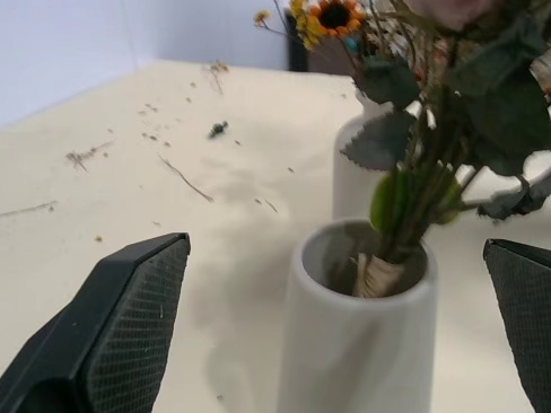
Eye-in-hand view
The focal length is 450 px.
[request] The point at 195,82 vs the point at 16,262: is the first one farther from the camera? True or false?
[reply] true
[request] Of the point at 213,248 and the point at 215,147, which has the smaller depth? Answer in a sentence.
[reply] That's the point at 213,248.
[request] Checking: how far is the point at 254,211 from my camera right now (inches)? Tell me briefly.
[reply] Estimated at 17.9 inches.
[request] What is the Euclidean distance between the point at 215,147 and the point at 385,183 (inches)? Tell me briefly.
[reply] About 17.3 inches, straight-line.
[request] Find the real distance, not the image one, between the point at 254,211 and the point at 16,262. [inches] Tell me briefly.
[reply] Estimated: 8.6 inches.
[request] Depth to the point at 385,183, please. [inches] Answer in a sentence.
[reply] It's 6.9 inches away.
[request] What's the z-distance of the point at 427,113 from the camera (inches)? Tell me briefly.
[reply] About 6.1 inches.
